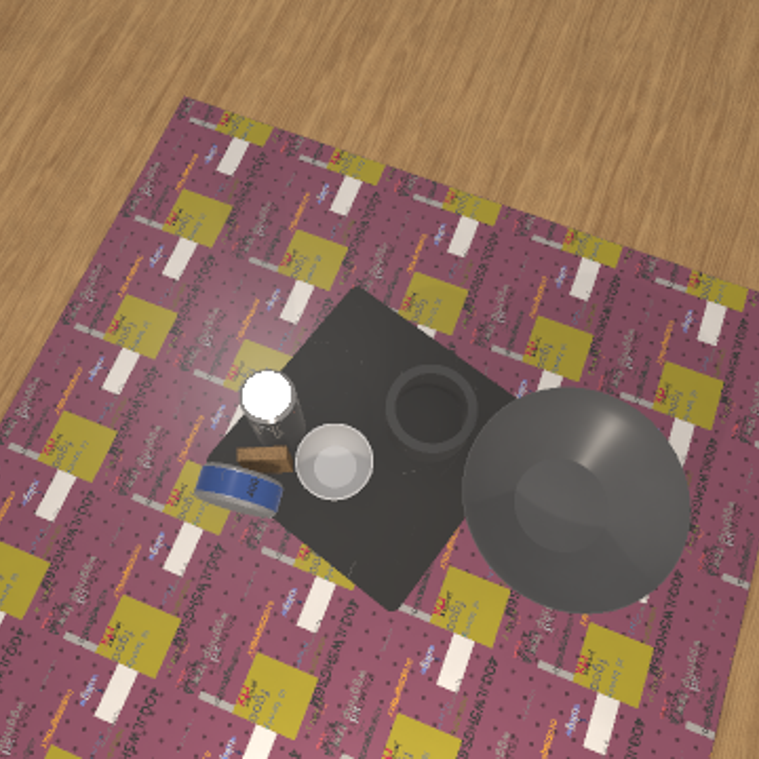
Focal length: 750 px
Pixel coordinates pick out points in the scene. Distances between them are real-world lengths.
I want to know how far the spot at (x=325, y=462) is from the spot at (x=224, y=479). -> 12.5 cm
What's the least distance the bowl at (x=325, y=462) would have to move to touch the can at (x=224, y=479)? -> 1.9 cm
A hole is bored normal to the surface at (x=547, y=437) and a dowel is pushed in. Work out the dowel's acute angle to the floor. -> 50 degrees
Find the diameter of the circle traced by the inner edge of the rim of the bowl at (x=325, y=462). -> 7.7 cm
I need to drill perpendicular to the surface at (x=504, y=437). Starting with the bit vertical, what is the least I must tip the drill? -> 44 degrees
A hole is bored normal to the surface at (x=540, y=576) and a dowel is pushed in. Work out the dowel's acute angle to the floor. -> 48 degrees
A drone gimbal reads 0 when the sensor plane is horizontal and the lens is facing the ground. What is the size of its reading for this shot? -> 18 degrees
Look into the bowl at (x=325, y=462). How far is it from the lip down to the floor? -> 2.9 cm
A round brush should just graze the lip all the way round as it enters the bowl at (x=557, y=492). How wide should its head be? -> 22.0 cm
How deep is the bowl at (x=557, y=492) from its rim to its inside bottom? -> 5.9 cm
